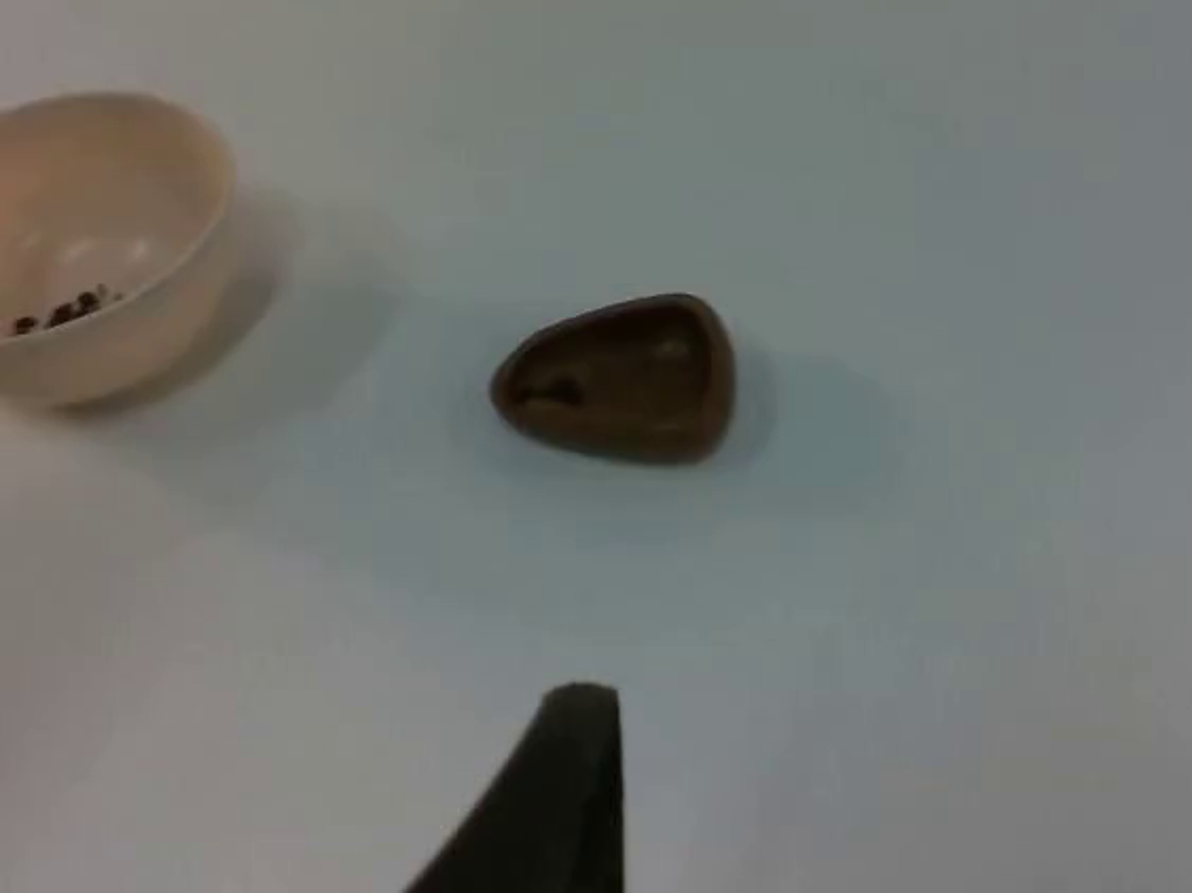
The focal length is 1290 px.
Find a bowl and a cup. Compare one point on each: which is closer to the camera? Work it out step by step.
Bowl: at (100, 242), depth ≈ 57.6 cm
Cup: at (619, 375), depth ≈ 51.2 cm
Depths: 51.2 < 57.6
Closer: cup
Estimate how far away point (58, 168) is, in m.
0.56
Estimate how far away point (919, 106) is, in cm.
63.6
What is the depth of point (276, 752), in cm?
42.3
